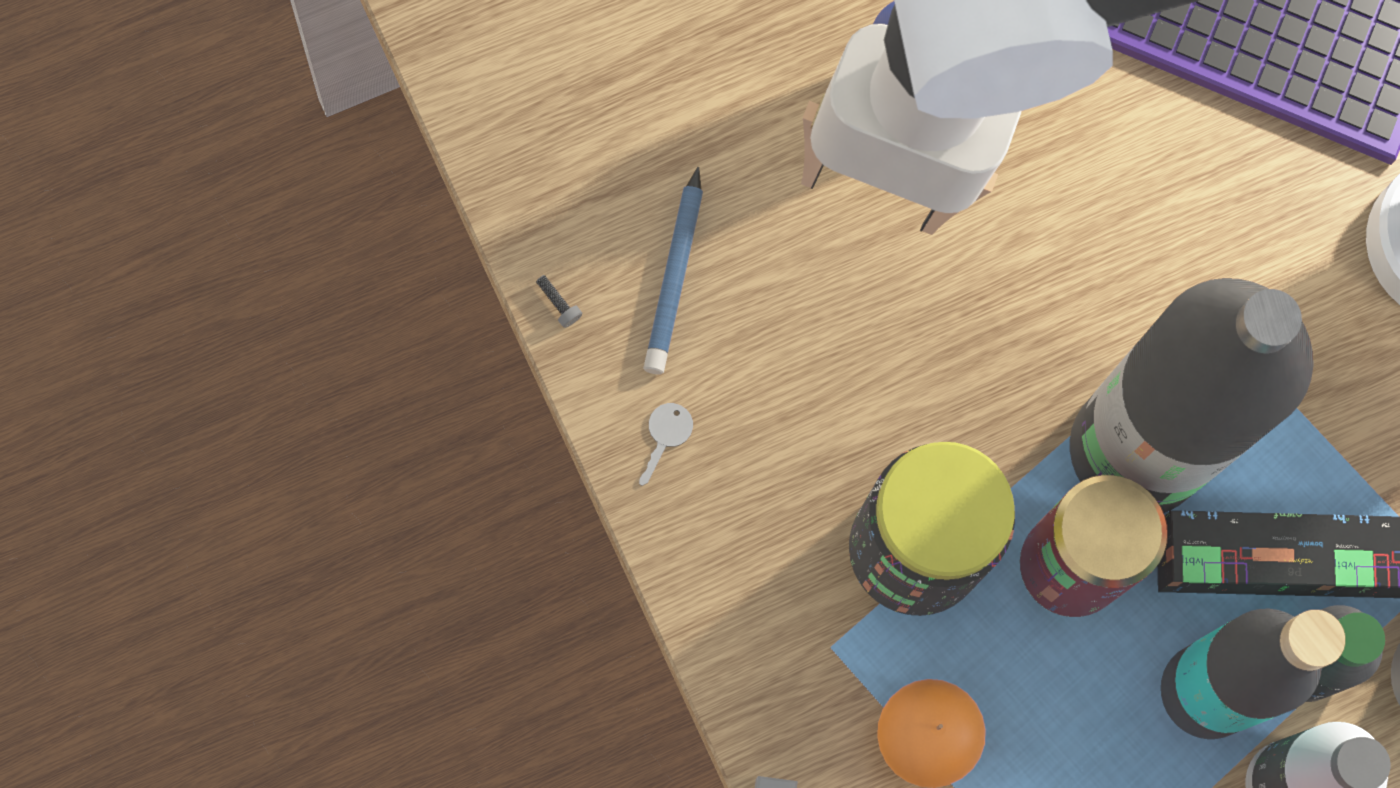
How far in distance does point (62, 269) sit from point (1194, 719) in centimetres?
132.1

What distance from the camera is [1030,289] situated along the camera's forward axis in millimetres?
1589

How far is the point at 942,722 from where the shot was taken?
4.788 ft

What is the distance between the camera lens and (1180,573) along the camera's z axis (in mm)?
1506

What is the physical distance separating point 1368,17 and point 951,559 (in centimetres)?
50.6

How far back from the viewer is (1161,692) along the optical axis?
60.17 inches

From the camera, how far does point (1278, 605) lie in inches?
60.89

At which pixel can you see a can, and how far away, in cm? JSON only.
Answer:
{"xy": [1093, 546], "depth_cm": 142.5}

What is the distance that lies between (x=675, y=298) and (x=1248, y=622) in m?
0.413

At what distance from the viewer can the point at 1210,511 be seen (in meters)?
1.517

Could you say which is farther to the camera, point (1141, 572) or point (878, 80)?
point (1141, 572)

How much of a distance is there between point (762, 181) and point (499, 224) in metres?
0.172

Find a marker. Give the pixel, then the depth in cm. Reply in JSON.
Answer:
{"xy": [674, 276], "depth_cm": 156.6}

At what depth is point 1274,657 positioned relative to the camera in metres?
1.338

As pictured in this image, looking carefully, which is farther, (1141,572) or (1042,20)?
(1141,572)

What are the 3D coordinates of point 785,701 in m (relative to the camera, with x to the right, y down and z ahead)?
(0.052, 0.189, 1.519)

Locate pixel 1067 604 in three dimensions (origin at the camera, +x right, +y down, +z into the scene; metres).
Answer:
(0.222, 0.127, 1.498)

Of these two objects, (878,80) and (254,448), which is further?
(254,448)

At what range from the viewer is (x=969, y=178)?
114.5 centimetres
